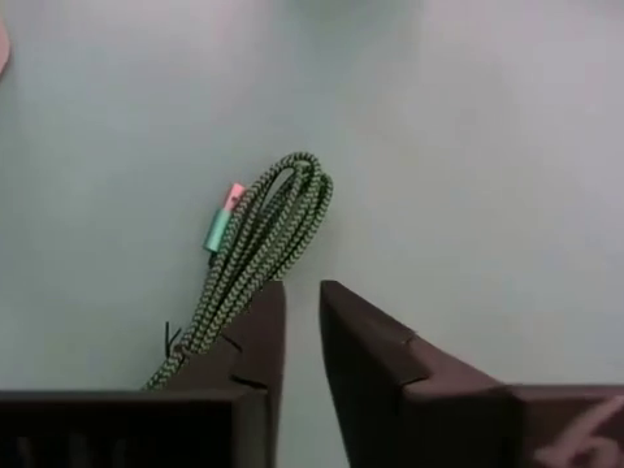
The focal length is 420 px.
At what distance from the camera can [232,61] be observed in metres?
0.20

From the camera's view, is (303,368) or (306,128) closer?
(303,368)

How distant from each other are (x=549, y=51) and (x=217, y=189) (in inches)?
7.61

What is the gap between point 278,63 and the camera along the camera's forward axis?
0.677ft

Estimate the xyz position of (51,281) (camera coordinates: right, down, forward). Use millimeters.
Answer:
(-105, 19, 160)

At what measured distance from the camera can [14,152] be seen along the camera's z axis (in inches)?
6.69

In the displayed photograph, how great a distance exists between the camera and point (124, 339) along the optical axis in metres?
0.16

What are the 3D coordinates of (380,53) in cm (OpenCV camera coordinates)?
(3.4, -9.2, 21.8)

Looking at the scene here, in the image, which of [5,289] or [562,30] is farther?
[562,30]

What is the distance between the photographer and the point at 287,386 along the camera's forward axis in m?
0.17

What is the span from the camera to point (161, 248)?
171 millimetres

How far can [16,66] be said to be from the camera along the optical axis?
0.18 meters

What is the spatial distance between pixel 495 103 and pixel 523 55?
3.7cm

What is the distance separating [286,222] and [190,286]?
1.85 inches

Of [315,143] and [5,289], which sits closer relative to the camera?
[5,289]

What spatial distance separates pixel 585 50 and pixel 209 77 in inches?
7.94

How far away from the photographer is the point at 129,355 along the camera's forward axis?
0.519 feet

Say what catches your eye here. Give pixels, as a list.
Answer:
- dark green cable (248, 260)
